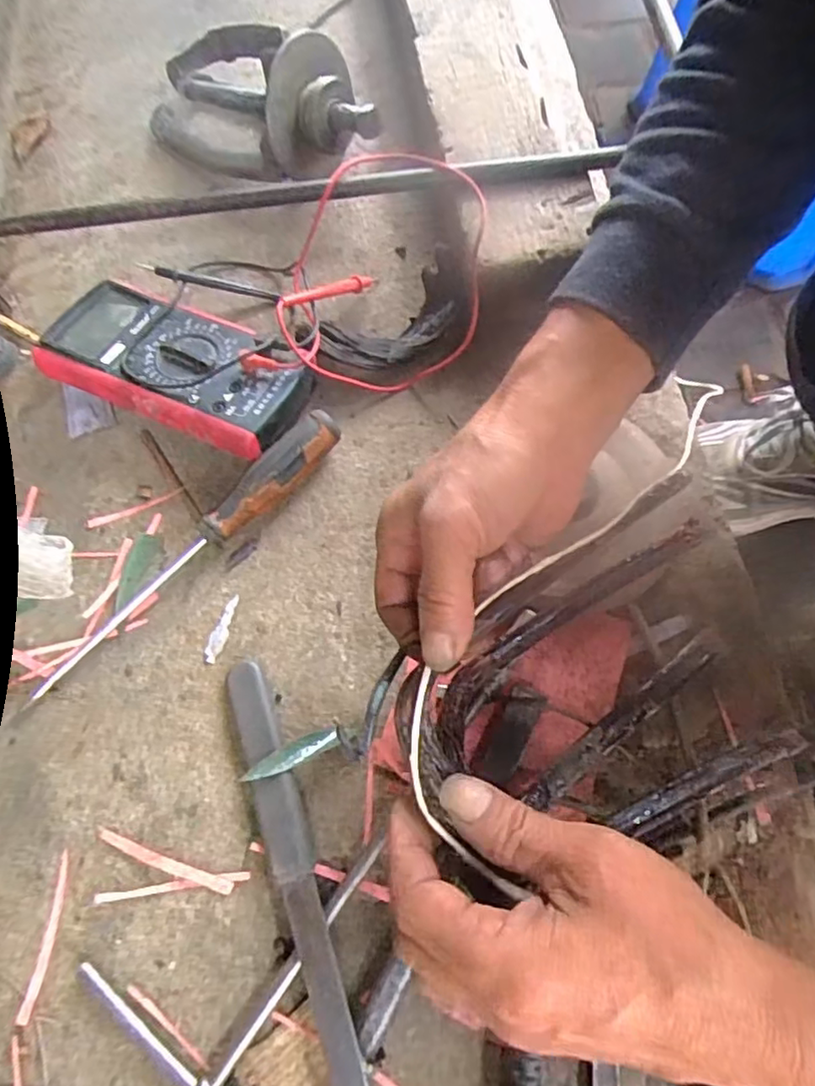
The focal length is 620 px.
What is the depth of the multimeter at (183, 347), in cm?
43.2
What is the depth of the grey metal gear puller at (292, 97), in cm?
49.2
